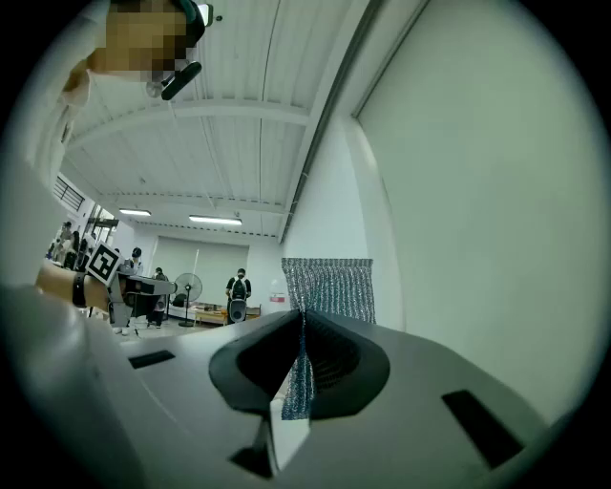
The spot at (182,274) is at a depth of 3.12 m.
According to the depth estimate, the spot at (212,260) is 3.88 m from the camera.
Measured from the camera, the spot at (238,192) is 2.48 m away.
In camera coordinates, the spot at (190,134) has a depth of 1.30 m.
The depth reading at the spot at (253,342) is 0.07 m.
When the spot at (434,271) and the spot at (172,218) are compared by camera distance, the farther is the spot at (172,218).
